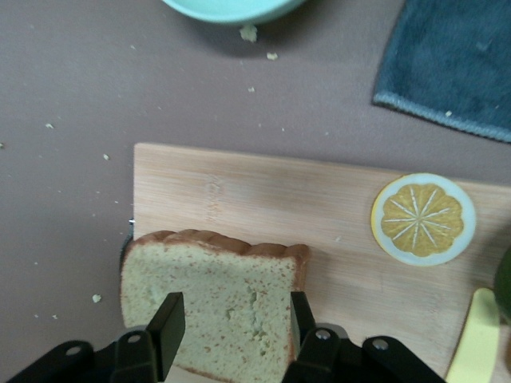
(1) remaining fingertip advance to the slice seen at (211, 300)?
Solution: 5.8 cm.
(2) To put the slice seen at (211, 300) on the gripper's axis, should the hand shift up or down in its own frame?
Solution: Down.
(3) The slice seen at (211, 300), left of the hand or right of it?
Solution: Left.
